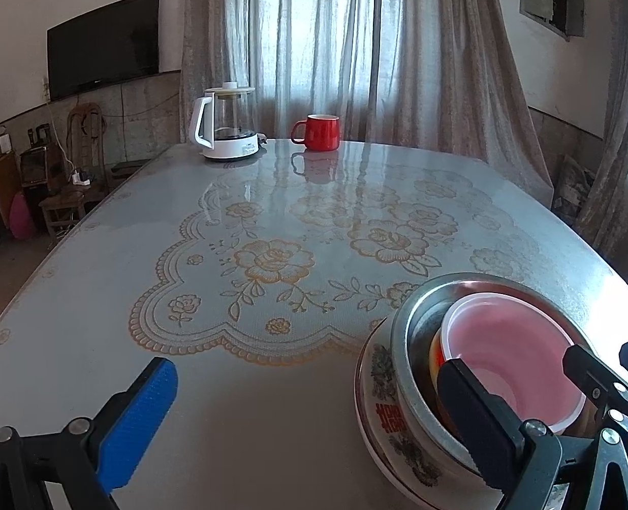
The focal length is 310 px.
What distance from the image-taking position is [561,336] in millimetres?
169

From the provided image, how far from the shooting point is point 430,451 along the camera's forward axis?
13.4cm

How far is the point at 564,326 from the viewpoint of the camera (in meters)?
0.18

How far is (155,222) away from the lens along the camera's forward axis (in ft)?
1.37

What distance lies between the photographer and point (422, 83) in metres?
1.57

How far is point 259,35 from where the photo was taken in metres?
1.47

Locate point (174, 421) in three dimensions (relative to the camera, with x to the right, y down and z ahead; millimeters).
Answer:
(-99, 117, 183)

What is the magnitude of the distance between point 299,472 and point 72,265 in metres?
0.37

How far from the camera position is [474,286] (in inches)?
8.72

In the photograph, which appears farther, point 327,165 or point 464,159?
point 464,159

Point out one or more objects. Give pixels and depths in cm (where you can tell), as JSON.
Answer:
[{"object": "white-based glass kettle", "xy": [228, 126]}, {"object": "floral-covered table", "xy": [258, 268], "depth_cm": 33.9}, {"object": "red mug", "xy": [319, 132], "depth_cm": 72.6}]

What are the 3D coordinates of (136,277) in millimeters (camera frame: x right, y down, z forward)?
(-200, 23, 312)

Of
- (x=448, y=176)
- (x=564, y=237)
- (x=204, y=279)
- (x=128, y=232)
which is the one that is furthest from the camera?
(x=448, y=176)

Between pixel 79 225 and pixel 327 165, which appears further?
pixel 327 165

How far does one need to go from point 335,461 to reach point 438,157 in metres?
0.85

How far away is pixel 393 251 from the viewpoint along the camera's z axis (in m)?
0.39

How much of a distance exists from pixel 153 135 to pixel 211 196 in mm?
1752

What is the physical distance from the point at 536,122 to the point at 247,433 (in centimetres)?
279.4
